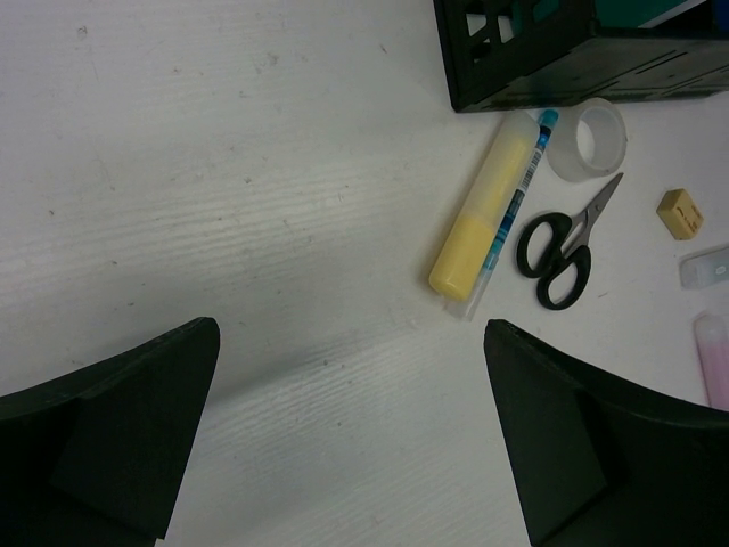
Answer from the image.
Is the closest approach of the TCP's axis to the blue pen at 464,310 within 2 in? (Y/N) N
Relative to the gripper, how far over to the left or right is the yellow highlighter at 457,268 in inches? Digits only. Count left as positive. -2.0
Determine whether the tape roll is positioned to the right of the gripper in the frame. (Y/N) Y
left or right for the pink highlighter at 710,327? right
